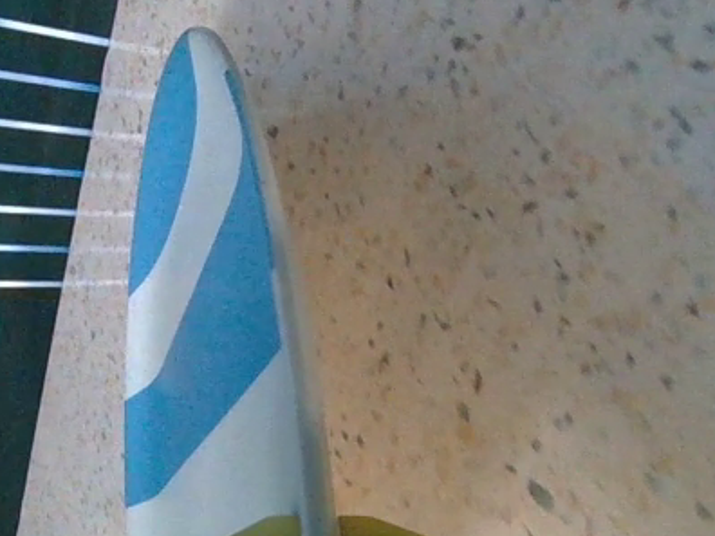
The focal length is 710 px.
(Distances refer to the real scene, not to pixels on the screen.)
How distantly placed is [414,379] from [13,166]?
20.5cm

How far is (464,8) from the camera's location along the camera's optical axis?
126 millimetres

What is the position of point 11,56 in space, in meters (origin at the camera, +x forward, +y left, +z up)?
(0.246, 0.123, 0.075)

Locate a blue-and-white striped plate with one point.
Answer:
[212,358]

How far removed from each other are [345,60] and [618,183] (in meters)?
0.070

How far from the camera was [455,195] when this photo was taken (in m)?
0.128

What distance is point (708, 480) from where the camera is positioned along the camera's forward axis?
9.4 cm

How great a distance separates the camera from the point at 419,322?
0.442 ft

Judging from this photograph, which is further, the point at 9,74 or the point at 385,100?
the point at 9,74

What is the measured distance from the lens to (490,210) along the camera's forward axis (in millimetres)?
122

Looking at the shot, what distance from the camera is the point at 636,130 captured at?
10.2cm

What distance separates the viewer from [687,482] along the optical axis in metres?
0.096

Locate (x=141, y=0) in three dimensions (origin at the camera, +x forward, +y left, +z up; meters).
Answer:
(0.236, 0.073, 0.090)

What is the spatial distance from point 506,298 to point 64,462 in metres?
0.261

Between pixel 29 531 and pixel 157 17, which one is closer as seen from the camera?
pixel 157 17

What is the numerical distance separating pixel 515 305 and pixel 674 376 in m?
0.028

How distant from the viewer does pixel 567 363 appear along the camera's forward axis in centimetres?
11.0

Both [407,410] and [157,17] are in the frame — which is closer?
[407,410]
